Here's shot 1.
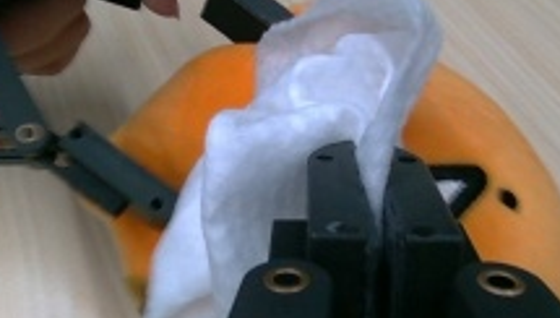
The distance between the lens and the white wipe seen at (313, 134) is 10.6 centimeters.
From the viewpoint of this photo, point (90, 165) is 14.5 centimeters away.
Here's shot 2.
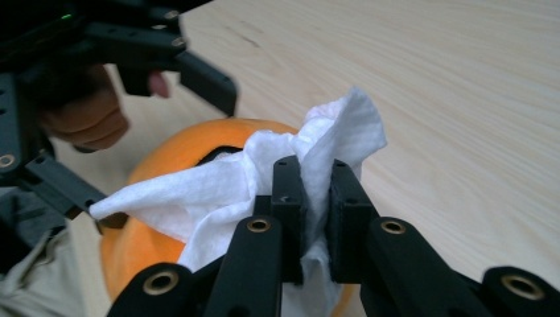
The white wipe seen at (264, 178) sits 9.6 centimeters from the camera.
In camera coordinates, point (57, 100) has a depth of 16.8 centimeters.
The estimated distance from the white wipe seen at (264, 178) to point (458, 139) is 20.3 centimeters.
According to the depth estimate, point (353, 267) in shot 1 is 7.3 centimeters from the camera.
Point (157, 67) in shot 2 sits 15.5 centimeters from the camera.
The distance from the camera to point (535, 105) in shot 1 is 27.8 centimeters.
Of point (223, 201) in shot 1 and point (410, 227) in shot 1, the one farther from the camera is point (223, 201) in shot 1.
